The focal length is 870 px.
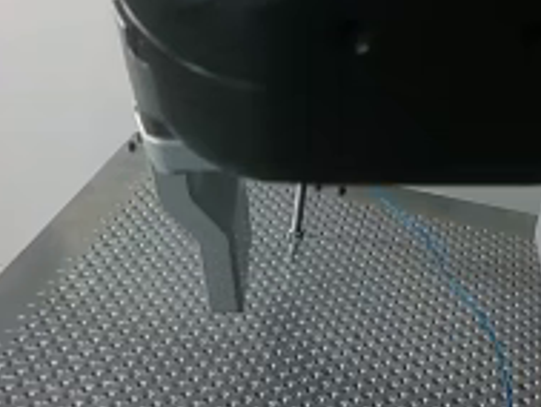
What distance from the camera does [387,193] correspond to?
1076mm

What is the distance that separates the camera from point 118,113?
168.2 centimetres

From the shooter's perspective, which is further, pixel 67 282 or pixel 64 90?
pixel 64 90

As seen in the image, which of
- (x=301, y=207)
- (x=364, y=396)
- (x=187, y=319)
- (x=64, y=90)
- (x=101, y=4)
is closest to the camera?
(x=364, y=396)

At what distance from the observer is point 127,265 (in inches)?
35.22

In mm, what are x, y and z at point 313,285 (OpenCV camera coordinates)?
(44, 84, 893)

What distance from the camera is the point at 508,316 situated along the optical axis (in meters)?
0.875

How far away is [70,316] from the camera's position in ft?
2.680

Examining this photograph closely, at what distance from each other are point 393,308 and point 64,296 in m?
0.322

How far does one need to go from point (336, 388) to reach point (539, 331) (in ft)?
0.777

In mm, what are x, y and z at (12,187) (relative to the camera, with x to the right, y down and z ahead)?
(-528, -31, 1844)

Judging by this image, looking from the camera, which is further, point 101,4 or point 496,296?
point 101,4

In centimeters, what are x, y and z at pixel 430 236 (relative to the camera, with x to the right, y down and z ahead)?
(18.6, 3.8, 99.6)

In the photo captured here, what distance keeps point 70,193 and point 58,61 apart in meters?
0.286

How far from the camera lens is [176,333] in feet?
2.651

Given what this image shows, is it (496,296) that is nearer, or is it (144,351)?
(144,351)

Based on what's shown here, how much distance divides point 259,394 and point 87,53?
1.037 metres

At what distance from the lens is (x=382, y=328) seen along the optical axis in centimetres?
83.9

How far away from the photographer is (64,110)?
1.709 m

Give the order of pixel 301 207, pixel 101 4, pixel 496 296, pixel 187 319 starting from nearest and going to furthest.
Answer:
pixel 187 319 < pixel 496 296 < pixel 301 207 < pixel 101 4

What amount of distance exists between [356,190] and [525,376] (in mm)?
357

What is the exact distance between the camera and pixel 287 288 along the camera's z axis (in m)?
0.886

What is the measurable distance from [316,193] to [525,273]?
0.269m
